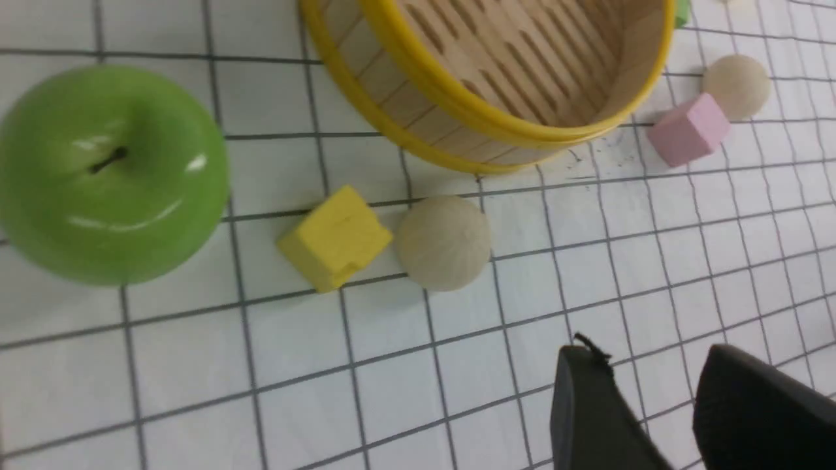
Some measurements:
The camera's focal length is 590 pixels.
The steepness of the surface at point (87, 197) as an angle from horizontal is 24°.
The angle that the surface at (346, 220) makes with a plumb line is 88°.
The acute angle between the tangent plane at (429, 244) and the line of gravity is 27°.
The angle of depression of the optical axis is 60°.
